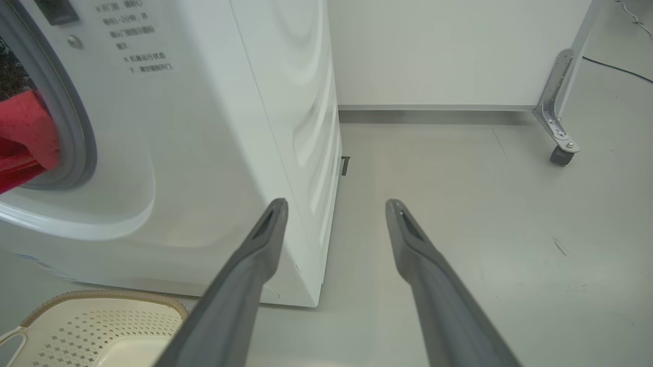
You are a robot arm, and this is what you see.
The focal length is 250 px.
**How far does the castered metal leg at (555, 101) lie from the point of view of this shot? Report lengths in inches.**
25.3 in

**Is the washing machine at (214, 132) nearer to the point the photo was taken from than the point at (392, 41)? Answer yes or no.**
Yes

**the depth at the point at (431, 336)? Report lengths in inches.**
2.5 in

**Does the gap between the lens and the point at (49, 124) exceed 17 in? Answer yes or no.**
No

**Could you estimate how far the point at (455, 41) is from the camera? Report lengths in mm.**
587 mm

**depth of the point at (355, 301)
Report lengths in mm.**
426 mm

